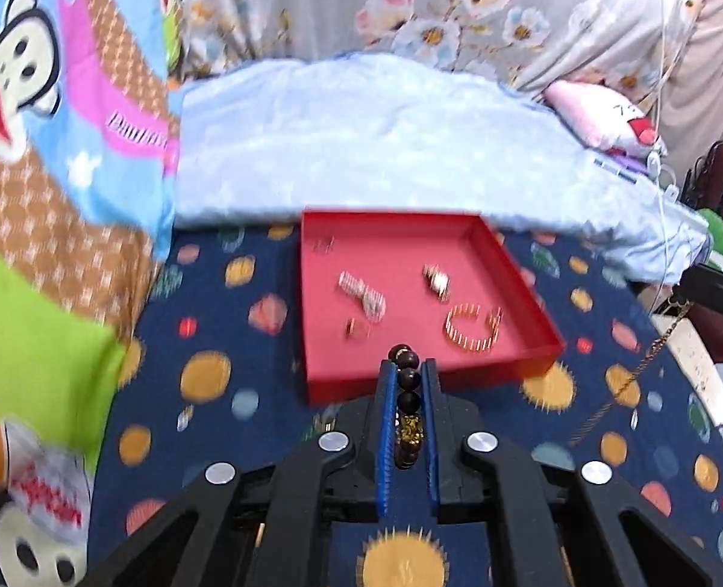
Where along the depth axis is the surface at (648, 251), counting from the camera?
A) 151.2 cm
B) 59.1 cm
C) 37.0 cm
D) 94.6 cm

B)

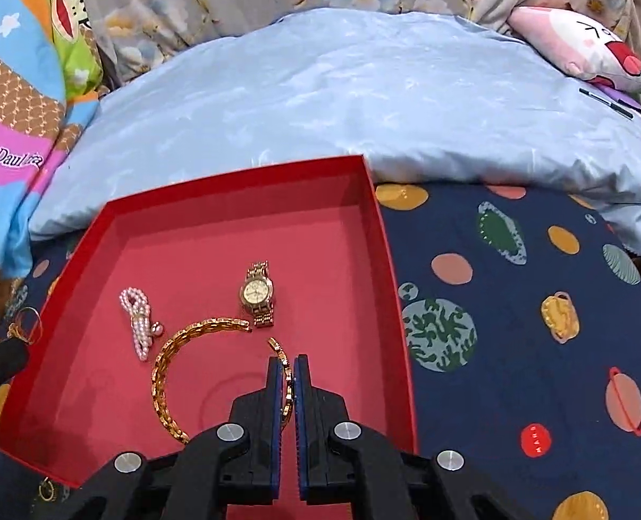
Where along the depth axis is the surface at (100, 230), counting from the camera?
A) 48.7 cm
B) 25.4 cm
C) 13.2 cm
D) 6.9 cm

B)

